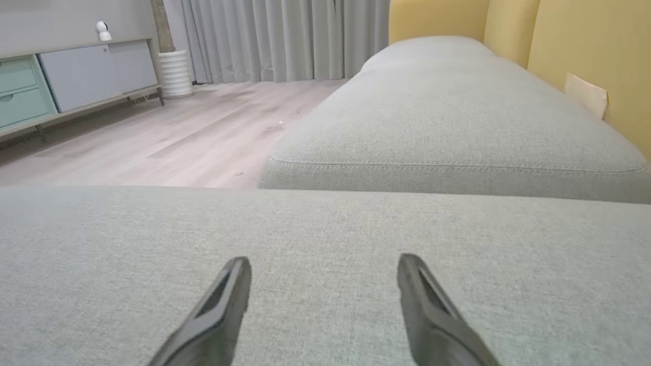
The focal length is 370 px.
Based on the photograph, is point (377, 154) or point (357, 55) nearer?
point (377, 154)

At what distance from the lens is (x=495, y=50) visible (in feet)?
5.930

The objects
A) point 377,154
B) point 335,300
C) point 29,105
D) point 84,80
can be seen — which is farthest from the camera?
point 84,80

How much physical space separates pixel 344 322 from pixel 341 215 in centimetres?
11.8

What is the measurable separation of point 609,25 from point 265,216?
0.804 meters

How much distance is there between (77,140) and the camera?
215.6 cm

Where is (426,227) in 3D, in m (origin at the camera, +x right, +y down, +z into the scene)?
(0.068, 0.030, 0.247)

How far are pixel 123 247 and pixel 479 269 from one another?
0.228 metres

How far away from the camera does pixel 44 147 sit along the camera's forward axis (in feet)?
6.822

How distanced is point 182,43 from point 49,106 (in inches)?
75.49

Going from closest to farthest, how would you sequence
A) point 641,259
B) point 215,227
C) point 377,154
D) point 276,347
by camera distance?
point 276,347 → point 641,259 → point 215,227 → point 377,154

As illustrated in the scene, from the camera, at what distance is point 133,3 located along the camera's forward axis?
3206 mm

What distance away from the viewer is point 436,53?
1.509 meters

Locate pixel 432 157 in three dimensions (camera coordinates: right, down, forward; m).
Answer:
(0.142, -0.032, 0.501)

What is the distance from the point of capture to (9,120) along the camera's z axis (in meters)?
1.854

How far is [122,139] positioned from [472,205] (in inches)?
88.38

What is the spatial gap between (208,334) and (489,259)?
176 mm

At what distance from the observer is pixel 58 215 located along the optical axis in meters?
0.314

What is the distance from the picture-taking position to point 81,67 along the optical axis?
2.272 meters

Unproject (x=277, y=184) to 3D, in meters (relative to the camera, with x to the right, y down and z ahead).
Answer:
(-0.072, 0.003, 0.549)

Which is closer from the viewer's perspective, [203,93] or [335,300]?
[335,300]

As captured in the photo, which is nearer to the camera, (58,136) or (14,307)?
(14,307)

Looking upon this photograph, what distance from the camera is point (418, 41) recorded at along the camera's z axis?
225.4cm
